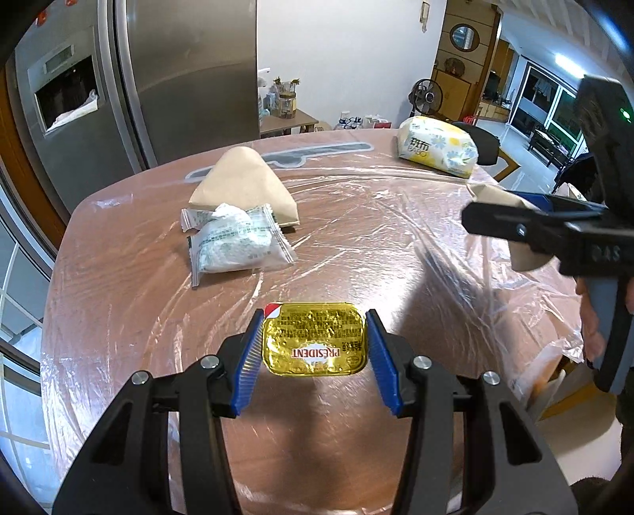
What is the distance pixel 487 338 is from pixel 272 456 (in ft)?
0.631

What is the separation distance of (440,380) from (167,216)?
271 mm

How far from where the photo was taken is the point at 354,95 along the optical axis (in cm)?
166.7

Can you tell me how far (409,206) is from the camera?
0.845ft

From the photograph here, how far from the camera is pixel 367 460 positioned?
114 mm

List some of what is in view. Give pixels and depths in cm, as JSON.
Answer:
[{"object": "table", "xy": [130, 253], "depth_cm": 19.4}, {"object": "butter pack", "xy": [314, 338], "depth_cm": 10.5}]

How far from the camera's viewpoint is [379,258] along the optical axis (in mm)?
211

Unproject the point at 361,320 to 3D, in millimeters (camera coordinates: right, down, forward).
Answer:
(22, 28, 109)

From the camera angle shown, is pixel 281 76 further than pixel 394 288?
Yes

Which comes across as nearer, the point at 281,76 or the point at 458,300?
the point at 458,300

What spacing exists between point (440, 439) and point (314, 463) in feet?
0.368

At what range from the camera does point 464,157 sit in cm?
29.3

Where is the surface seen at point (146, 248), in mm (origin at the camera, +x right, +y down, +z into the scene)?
(-166, -10, 199)

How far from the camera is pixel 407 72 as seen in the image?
1.650m

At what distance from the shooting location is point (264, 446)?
0.117 meters

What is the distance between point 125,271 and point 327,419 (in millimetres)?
217

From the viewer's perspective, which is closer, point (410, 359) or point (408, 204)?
point (410, 359)

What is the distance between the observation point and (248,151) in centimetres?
21.3
